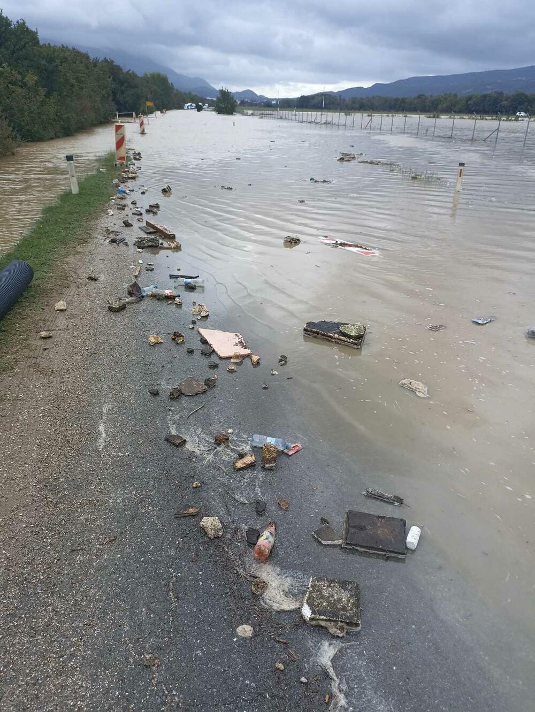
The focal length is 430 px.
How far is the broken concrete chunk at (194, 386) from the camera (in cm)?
422.7
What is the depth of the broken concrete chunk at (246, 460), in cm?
332.4
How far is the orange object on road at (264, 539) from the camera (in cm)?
262.3
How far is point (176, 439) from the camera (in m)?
3.508
